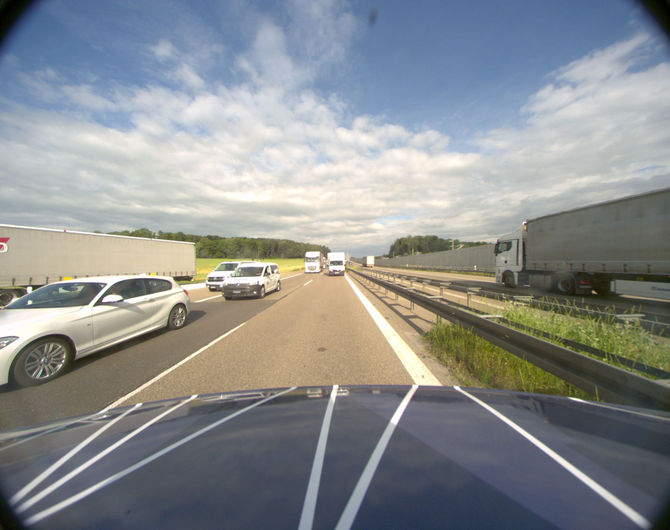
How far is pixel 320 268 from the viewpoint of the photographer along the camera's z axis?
44243mm

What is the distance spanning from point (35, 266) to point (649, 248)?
27448 mm

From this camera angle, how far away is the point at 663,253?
766 cm

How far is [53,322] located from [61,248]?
15.8 m

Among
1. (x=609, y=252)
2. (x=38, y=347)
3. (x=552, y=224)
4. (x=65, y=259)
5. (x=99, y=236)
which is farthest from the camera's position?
(x=99, y=236)

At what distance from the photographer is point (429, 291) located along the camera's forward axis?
1368cm

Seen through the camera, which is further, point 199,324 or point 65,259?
point 65,259

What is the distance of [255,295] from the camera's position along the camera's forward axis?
10.6 m

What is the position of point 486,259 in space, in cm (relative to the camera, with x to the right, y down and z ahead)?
(2494, -135, 3912)

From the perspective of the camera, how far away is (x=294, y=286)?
18.6 metres

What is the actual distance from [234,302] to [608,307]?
1491 cm

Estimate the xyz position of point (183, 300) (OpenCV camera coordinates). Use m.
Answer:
(-4.12, 0.87, 6.33)

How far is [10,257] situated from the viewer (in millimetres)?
11953

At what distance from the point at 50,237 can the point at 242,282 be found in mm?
12396

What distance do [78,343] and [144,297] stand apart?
1632 mm

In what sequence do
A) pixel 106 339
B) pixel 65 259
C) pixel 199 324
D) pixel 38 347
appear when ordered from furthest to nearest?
pixel 65 259 → pixel 199 324 → pixel 106 339 → pixel 38 347

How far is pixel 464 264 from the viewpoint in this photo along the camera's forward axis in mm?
45460

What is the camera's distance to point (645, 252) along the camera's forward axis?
26.8 feet

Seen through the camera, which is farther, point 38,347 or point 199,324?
point 199,324

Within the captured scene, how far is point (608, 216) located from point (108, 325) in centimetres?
1599

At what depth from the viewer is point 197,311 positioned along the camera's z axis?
356 inches

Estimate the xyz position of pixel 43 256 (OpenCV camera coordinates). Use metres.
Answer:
(-16.25, -0.63, 13.04)

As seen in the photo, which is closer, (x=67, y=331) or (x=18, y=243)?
(x=67, y=331)
